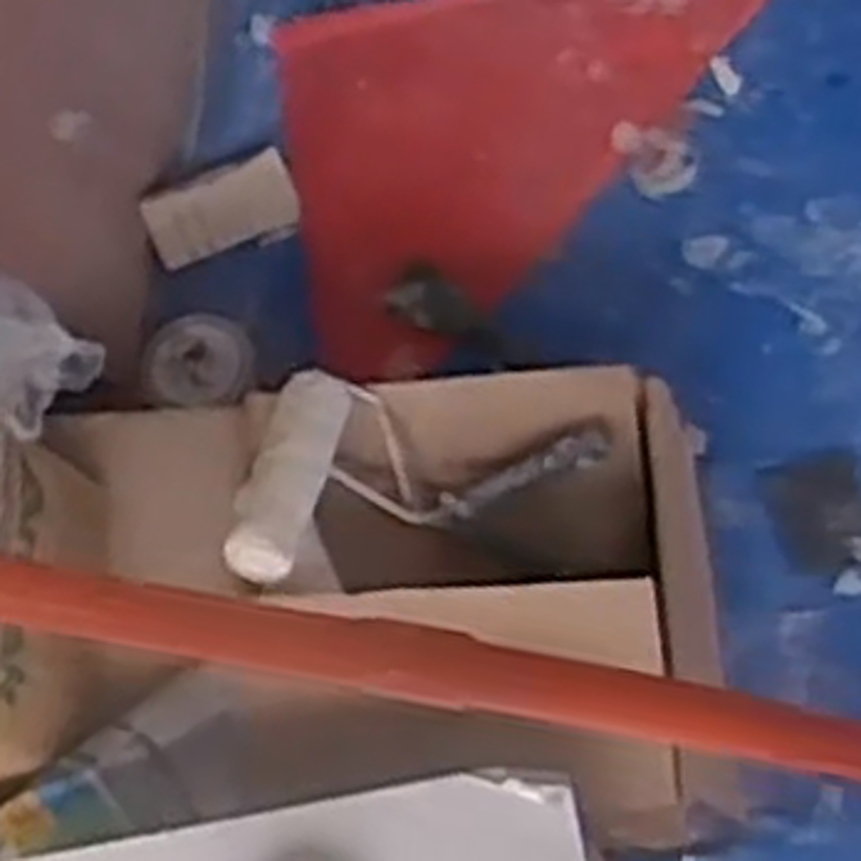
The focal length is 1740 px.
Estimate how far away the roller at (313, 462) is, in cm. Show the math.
Edge pixels: (222, 552), (608, 430)
Real size ≈ 33.2 cm
Size in the image = √((608 - 222)² + (552 - 430)²) = 405 px
Distance from the camera = focal length × real size / size in the image = 1740 × 33.2 / 405 = 142.6 cm
